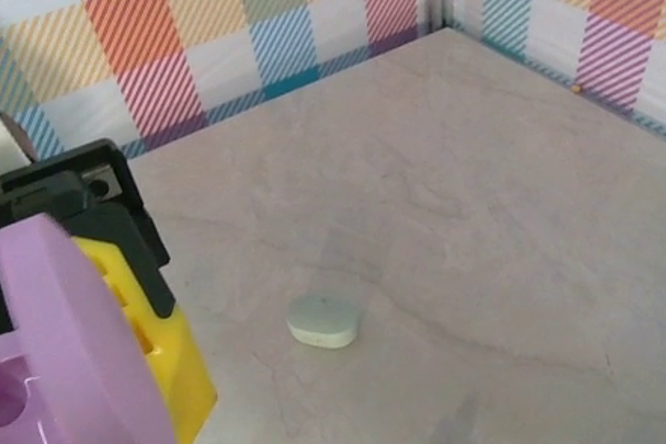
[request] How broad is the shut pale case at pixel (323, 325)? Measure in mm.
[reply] about 40 mm
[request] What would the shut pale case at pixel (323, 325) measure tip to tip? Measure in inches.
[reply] about 2.3 in
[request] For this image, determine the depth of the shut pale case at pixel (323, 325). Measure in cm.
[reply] about 47.0 cm
